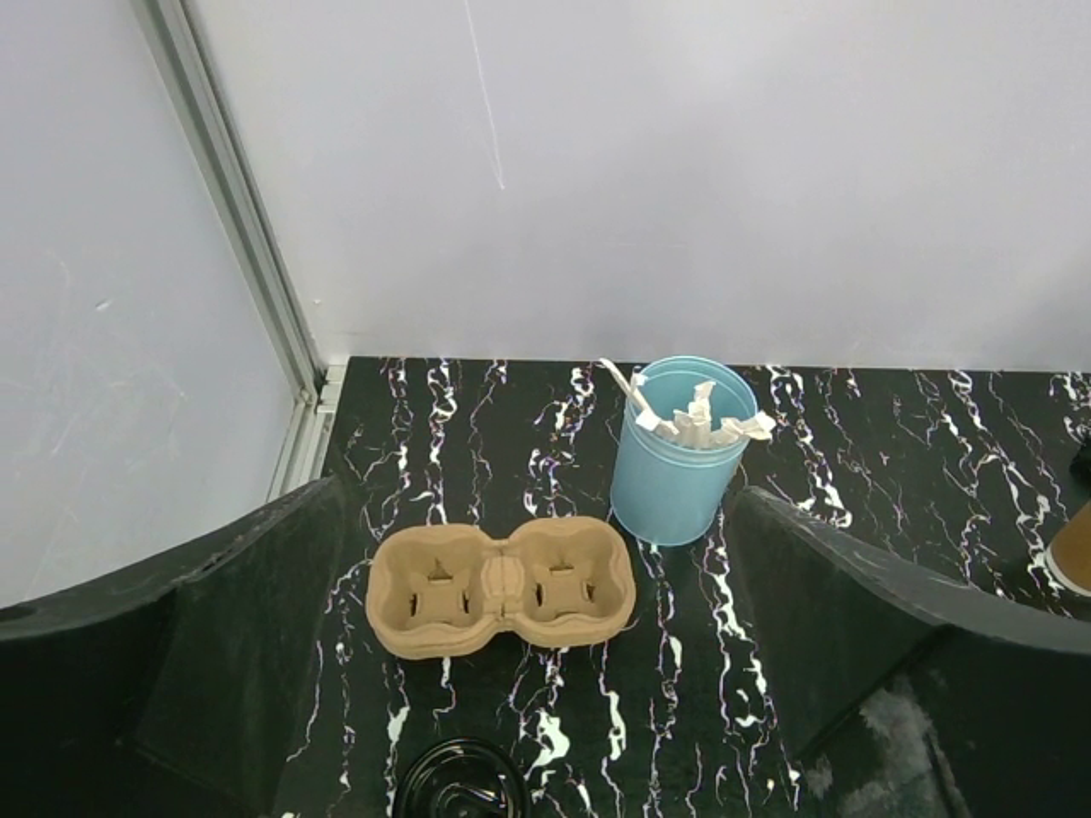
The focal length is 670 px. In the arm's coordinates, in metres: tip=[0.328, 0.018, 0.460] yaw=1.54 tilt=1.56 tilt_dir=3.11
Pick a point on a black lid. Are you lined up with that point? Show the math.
Black lid: pixel (464, 779)
Going straight down, the gripper lands: below the image
Gap right in the image ≈ -0.044 m
Gap up in the image ≈ 0.014 m
Image right, in the arm's axes = (cos(yaw), sin(yaw)) = (cos(1.54), sin(1.54)) = (0.031, 1.000)
Image up, in the arm's axes = (-sin(yaw), cos(yaw)) = (-1.000, 0.031)
Move = gap right * image right + gap up * image up = -0.044 * (0.031, 1.000) + 0.014 * (-1.000, 0.031) = (-0.015, -0.044) m
New position = tip + move = (0.328, 0.018) + (-0.015, -0.044) = (0.313, -0.026) m
Distance to move = sqrt((-0.015)^2 + (-0.044)^2) = 0.046 m
Lined up (within 0.02 m)? 0.046 >= 0.02, so no
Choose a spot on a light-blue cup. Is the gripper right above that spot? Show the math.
Light-blue cup: pixel (669, 489)
Going straight down, the gripper lands: below the image
Gap right in the image ≈ 0.111 m
Gap up in the image ≈ 0.235 m
Image right, in the arm's axes = (cos(yaw), sin(yaw)) = (cos(1.54), sin(1.54)) = (0.031, 1.000)
Image up, in the arm's axes = (-sin(yaw), cos(yaw)) = (-1.000, 0.031)
Move = gap right * image right + gap up * image up = 0.111 * (0.031, 1.000) + 0.235 * (-1.000, 0.031) = (-0.232, 0.118) m
New position = tip + move = (0.328, 0.018) + (-0.232, 0.118) = (0.096, 0.136) m
Distance to move = sqrt((-0.232)^2 + 0.118^2) = 0.260 m
Lined up (within 0.02 m)? 0.260 >= 0.02, so no
